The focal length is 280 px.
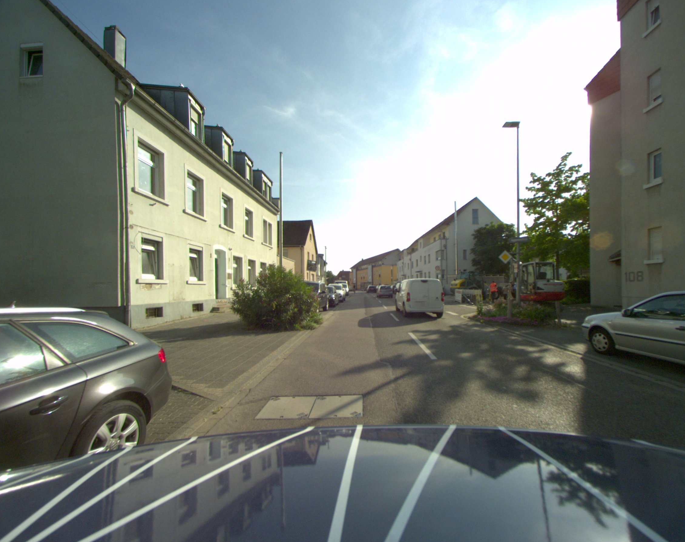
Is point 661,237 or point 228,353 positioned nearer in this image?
point 228,353

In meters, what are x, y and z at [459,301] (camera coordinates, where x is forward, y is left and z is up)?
(21.50, -9.47, -2.45)

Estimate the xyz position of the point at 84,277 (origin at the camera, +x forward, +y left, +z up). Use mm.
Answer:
(8943, 7813, -218)

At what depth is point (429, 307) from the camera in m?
11.2

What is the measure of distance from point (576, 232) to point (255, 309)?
27814 millimetres

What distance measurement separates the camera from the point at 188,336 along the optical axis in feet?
29.7

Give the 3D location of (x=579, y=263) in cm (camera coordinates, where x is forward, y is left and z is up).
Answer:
(1697, -1543, 46)

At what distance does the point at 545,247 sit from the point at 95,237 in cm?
2479

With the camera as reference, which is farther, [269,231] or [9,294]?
[269,231]

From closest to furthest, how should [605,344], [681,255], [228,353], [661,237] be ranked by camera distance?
[605,344]
[228,353]
[681,255]
[661,237]

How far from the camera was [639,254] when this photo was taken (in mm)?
9632

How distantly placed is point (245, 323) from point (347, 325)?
155 inches

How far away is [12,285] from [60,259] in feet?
5.63

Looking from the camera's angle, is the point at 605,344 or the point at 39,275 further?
the point at 39,275

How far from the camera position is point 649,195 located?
9.43m

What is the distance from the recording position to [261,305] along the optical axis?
9644 millimetres

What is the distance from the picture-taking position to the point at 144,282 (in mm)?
10219

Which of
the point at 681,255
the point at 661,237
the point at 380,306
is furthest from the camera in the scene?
the point at 380,306

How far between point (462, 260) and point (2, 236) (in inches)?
1547

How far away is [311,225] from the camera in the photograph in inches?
1453

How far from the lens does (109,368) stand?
2.43 meters

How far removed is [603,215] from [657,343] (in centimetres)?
1500

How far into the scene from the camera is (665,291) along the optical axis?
28.5ft
